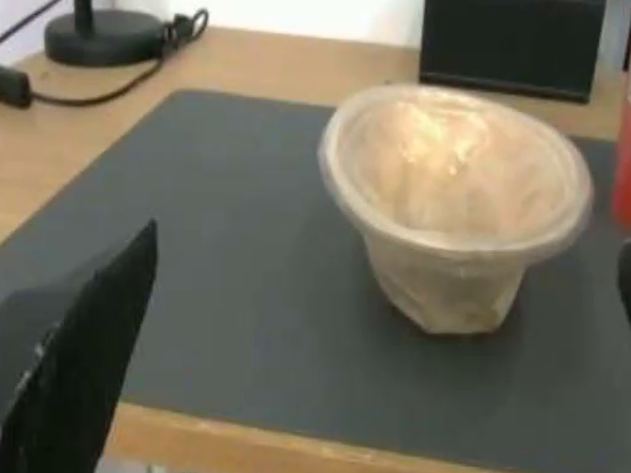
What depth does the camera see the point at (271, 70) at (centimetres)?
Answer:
72.4 cm.
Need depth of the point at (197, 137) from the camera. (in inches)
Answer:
It's about 21.4 in away.
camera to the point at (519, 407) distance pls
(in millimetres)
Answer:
Depth: 290 mm.
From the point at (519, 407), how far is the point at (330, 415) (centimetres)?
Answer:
I'd say 9.3 cm.
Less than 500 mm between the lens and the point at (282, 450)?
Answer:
Yes
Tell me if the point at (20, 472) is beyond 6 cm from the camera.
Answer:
Yes
